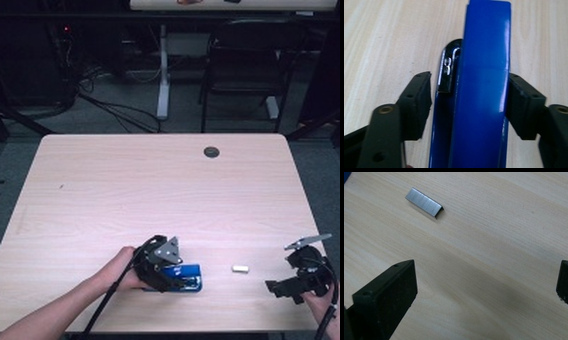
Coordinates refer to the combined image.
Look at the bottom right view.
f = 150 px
> Test: the staple strip at pixel (424, 203) width greater than 3 centimeters? True or false?
false
> What depth does the camera see the staple strip at pixel (424, 203) at (centimetres)?
14.1 centimeters
